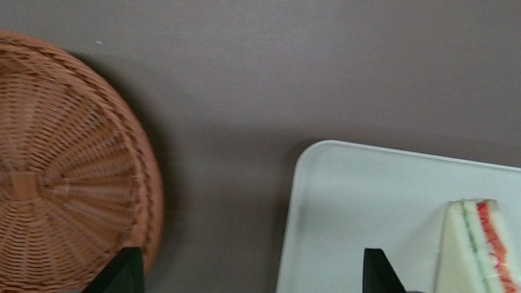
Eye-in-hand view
Aligning the claw with the sandwich located at (479, 258) in the gripper's own frame takes 7.6 inches right and 3.6 inches down.
The TCP must translate sideways to align with the cream tray located at (358, 196), by 3.5 inches right.
Compared with the jaws, the reddish-brown wicker basket located at (40, 186) is off to the left.
Along the gripper's pointing direction, the cream tray located at (358, 196) lies ahead of the fingertips by 8.4 inches.
